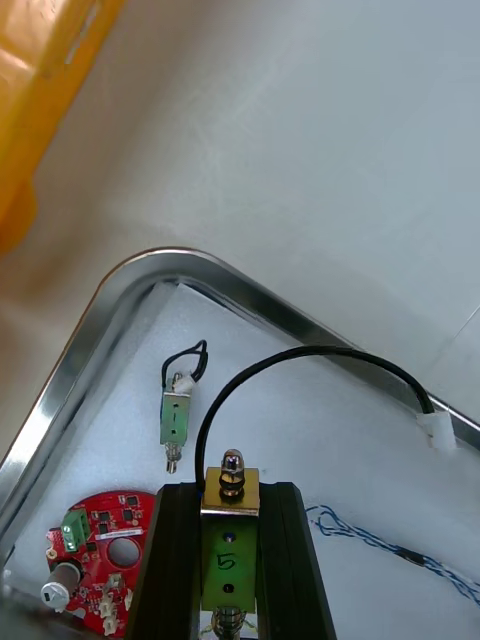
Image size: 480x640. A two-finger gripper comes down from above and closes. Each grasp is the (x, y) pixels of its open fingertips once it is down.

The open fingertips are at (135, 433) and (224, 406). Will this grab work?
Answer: Yes

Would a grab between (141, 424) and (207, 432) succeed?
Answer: Yes

